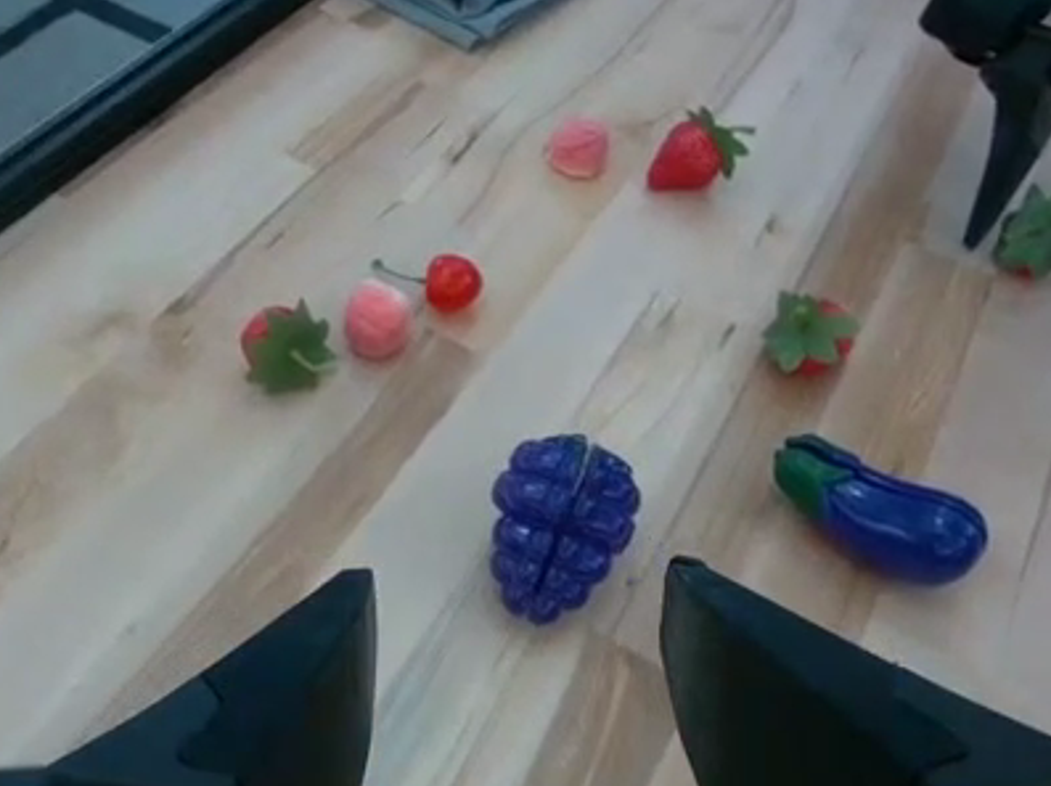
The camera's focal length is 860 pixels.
### If a tracker's offset is estimated x minus true x (rightward positive), and it put the estimate on the eggplant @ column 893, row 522 when the truth was the roundish dark purple fruit @ column 565, row 493, is the offset positive or negative?
positive

### Trimming a strip off just one side edge, which side, left or right, would you crop to cut out the strawberry @ column 700, row 152 but keep the eggplant?
left

### A puck slides from the strawberry @ column 700, row 152 horizontally toward the right border of the image. Will it go over the image's central vertical line?
no

